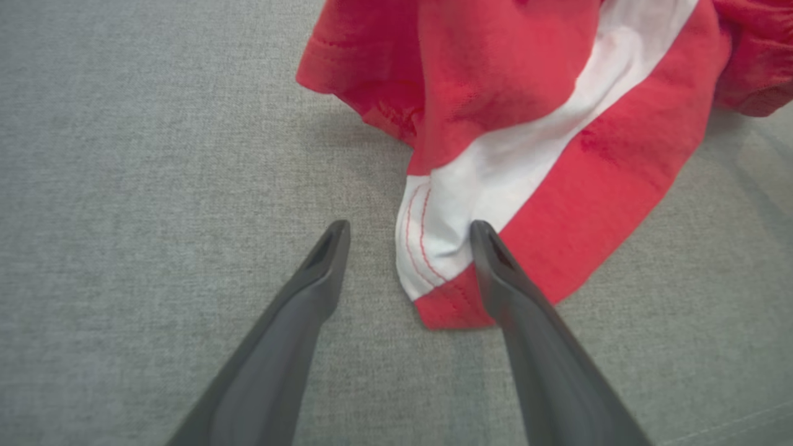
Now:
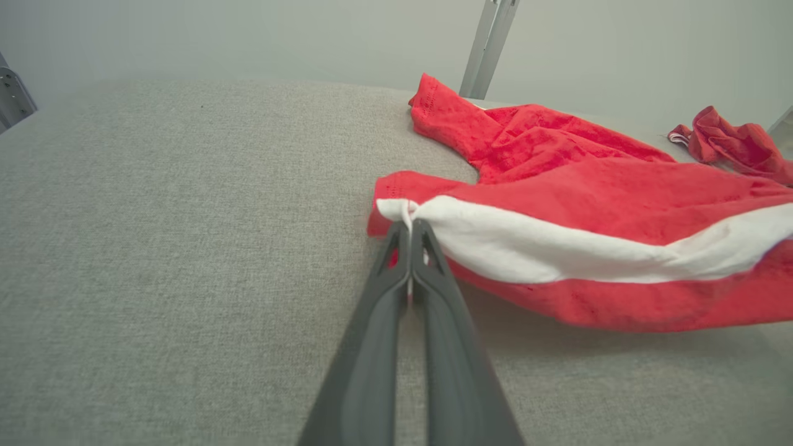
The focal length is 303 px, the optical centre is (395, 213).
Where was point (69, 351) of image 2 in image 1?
out of view
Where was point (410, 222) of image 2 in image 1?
moved
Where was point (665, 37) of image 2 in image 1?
out of view
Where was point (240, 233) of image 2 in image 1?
[177, 71]
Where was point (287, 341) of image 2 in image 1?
[231, 187]
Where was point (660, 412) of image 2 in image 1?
[704, 285]
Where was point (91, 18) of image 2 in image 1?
out of view
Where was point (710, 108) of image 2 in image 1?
out of view
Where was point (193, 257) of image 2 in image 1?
[118, 98]
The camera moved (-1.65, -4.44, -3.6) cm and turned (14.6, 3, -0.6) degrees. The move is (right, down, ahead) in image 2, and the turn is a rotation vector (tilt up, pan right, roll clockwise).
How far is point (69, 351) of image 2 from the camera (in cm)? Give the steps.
Same point in image 1: out of view, so can't triangulate
Depth by eye ≈ 12.8 cm
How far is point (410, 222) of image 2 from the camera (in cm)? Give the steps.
Same point in image 1: it moved, so can't triangulate
Depth by eye ≈ 10.4 cm
